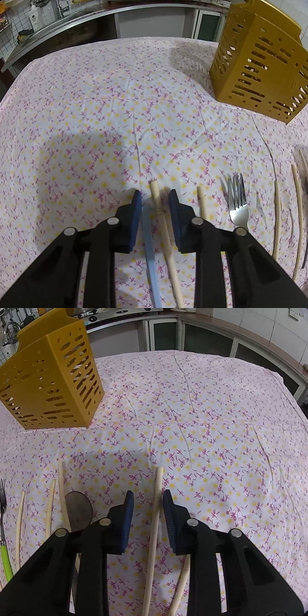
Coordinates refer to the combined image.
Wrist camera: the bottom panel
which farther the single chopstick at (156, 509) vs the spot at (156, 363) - the spot at (156, 363)
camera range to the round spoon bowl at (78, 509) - 13 centimeters
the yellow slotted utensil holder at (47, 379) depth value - 10 centimeters
